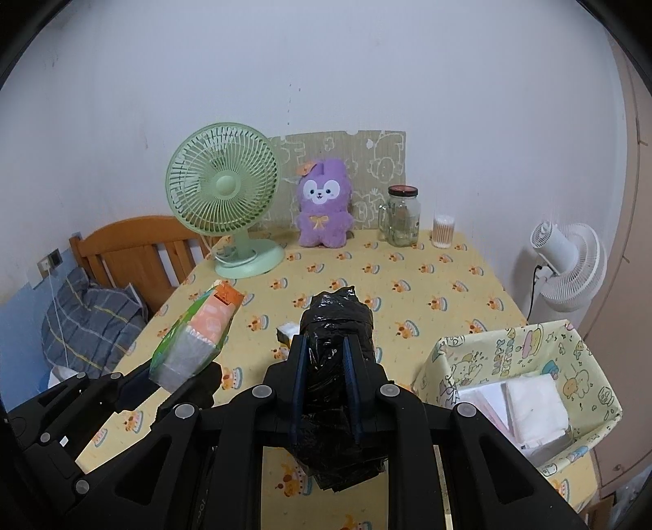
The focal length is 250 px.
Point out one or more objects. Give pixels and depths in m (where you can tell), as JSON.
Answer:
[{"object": "white fan", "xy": [571, 261]}, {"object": "green desk fan", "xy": [224, 192], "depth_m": 0.384}, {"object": "purple plush bunny", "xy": [324, 204], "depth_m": 0.569}, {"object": "glass jar", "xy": [404, 216]}, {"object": "black plastic-wrapped roll", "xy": [336, 326], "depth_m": 0.123}, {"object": "wooden headboard", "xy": [135, 249], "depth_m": 0.766}]

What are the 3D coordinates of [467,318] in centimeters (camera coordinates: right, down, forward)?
(23.4, 6.3, 35.9)

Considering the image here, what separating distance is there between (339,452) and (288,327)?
0.193m

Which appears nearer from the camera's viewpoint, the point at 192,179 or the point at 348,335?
the point at 348,335

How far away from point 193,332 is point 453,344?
0.683 ft

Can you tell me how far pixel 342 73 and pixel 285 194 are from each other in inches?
14.60

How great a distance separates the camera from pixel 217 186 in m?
0.374

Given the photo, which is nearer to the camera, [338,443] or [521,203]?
[338,443]

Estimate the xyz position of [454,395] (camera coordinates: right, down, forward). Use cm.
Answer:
(9.8, 8.7, 15.7)

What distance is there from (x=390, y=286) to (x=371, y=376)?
0.381 meters

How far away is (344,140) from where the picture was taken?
57.2 centimetres

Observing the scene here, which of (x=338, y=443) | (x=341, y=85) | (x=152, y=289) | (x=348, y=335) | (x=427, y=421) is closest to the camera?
(x=427, y=421)

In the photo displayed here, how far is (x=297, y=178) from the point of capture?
63.7cm

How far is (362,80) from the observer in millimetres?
477

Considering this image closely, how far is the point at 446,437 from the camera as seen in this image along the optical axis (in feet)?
0.206

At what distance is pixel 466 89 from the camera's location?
1.446 ft

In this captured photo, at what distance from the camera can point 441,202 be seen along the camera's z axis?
2.056ft

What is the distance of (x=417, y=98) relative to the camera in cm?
48.5
